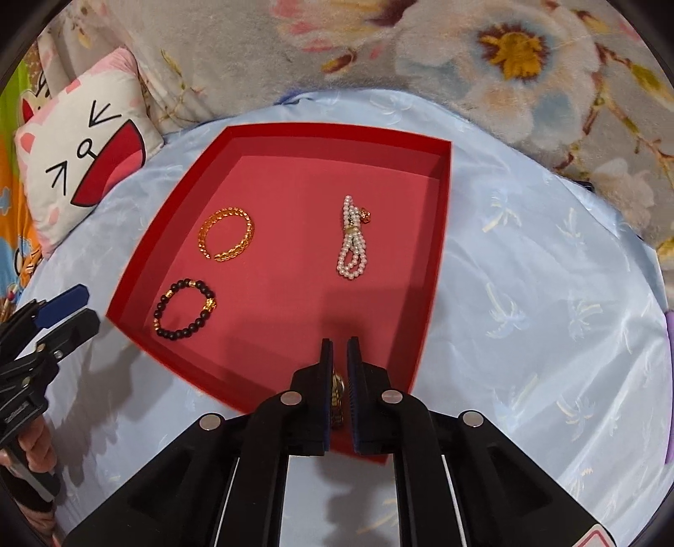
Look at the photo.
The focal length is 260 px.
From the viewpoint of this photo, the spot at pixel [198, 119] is 37.2cm away.
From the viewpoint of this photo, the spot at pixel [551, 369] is 14.8cm away.
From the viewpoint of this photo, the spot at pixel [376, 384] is 8.8cm away.
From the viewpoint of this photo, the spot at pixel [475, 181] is 21.0cm away.
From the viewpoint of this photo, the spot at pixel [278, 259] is 21.4cm away.
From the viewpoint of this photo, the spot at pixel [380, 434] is 6.8cm away.
